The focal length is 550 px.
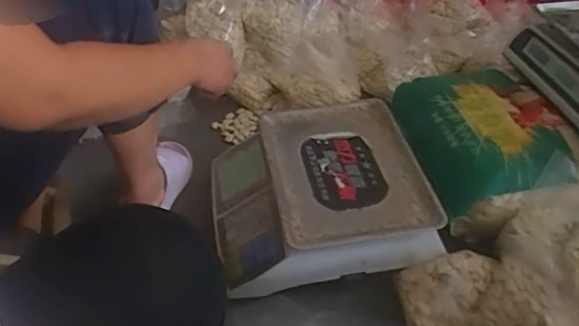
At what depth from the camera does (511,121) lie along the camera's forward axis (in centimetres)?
95.5

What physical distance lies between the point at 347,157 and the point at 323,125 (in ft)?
0.29

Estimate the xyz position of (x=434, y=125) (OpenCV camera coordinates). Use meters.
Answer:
(0.270, -0.071, 1.027)

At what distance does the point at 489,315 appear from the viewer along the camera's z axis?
75.9 cm

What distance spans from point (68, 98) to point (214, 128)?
65.2 cm

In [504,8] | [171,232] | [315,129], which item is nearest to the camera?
[171,232]

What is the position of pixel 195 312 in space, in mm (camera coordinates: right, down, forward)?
(-68, 110, 402)

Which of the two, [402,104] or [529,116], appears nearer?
[529,116]

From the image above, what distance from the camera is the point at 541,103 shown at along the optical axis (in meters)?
0.96

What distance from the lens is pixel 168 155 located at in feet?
3.39

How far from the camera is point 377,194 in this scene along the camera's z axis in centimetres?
86.3

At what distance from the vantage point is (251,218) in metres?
0.90

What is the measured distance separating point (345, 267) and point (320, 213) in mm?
89

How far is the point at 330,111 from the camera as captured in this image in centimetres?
106.1

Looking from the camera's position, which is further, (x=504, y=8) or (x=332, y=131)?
(x=504, y=8)

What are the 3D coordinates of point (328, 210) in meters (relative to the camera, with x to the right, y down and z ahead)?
(0.061, 0.073, 0.845)

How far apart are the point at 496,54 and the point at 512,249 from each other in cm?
51.2

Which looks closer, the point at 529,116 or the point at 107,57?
the point at 107,57

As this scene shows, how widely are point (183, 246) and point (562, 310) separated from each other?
55.1 cm

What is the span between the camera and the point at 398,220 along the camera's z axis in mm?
816

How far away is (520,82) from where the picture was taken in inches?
40.08

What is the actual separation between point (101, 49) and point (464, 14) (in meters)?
0.99

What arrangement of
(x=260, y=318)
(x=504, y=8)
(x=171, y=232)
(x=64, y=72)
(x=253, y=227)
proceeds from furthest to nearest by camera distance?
1. (x=504, y=8)
2. (x=253, y=227)
3. (x=260, y=318)
4. (x=64, y=72)
5. (x=171, y=232)
